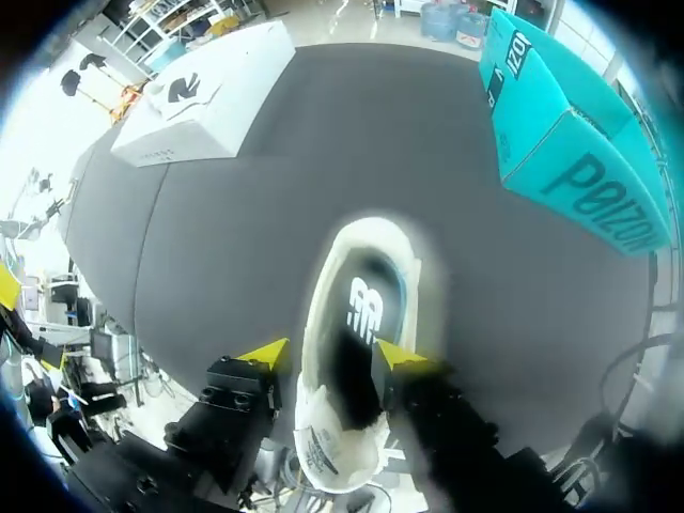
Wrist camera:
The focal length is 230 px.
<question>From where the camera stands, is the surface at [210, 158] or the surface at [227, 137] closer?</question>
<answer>The surface at [227, 137].</answer>
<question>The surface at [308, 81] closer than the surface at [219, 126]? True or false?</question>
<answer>False.</answer>
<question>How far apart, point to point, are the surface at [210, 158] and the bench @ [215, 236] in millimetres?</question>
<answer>145 millimeters.</answer>
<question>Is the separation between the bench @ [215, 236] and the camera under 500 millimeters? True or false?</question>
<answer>True.</answer>
